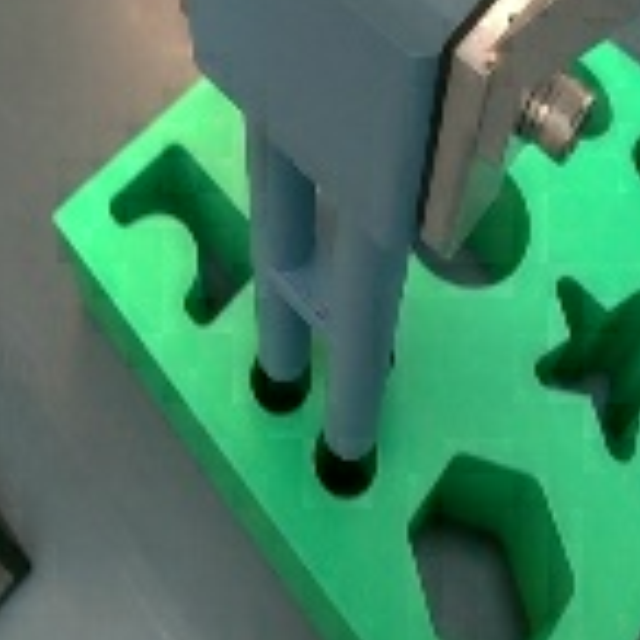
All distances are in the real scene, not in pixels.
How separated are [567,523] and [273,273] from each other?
0.381 ft

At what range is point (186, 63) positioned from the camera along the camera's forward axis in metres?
0.37

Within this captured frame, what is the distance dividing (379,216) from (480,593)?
17.4 centimetres

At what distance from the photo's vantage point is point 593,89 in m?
0.31

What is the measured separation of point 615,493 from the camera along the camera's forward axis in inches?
9.28

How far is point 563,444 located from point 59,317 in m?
0.21

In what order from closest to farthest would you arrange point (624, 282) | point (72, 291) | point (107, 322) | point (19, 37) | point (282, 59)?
point (282, 59)
point (624, 282)
point (107, 322)
point (72, 291)
point (19, 37)

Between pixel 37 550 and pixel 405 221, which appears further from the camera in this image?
pixel 37 550

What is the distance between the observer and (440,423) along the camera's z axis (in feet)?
0.80

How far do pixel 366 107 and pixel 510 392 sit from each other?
14.8 centimetres

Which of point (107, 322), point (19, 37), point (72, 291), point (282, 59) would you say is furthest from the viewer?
point (19, 37)

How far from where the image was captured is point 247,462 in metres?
0.23

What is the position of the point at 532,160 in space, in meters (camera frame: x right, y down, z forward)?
(0.089, -0.051, 0.287)

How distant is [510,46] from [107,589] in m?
0.23

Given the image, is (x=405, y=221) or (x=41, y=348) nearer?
(x=405, y=221)

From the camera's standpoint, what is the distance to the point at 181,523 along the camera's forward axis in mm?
277

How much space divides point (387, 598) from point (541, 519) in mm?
59

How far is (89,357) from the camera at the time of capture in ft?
0.99

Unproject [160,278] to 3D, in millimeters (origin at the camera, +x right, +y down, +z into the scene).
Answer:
(-61, -12, 260)

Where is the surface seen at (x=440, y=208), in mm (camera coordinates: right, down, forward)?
(22, -16, 126)

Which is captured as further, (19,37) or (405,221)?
(19,37)

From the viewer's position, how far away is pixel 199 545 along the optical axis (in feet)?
0.90

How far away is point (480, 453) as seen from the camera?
0.24m
